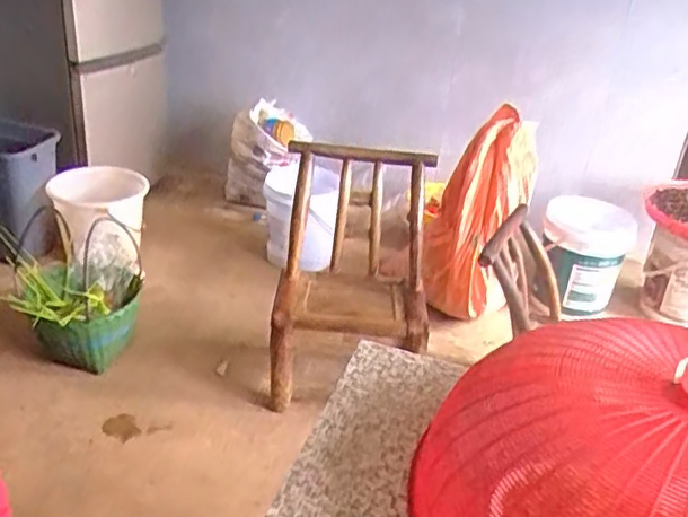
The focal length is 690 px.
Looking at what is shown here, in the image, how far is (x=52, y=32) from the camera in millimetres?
2113

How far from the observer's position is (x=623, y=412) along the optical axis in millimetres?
721

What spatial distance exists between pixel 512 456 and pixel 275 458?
37.38 inches

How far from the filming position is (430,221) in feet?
8.267

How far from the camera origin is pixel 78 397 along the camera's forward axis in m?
1.784

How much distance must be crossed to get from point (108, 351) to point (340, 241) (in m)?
0.686

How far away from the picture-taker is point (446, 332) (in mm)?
2097

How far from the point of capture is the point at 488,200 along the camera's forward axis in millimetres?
1862

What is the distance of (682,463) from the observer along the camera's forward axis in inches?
26.46

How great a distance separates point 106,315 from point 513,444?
128.5cm

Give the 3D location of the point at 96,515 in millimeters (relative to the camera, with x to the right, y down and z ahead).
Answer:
(-547, 567, 1521)

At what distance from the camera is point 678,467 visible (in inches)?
26.50

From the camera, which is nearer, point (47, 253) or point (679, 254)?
point (47, 253)

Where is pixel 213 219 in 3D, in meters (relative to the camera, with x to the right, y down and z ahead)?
(-0.474, -0.142, 2.503)

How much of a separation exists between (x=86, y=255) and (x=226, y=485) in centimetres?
73.7

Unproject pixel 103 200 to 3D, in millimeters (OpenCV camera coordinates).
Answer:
(-754, -182, 2155)

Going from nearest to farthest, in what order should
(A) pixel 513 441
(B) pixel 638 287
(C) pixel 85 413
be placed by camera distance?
(A) pixel 513 441, (C) pixel 85 413, (B) pixel 638 287

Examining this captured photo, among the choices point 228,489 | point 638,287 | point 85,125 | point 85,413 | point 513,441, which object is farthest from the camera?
point 638,287

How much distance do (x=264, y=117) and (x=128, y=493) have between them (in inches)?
52.23

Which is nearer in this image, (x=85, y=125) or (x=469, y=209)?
(x=469, y=209)

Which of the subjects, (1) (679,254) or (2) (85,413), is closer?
(2) (85,413)

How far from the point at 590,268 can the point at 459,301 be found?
1.506ft

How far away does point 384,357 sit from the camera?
1065 millimetres
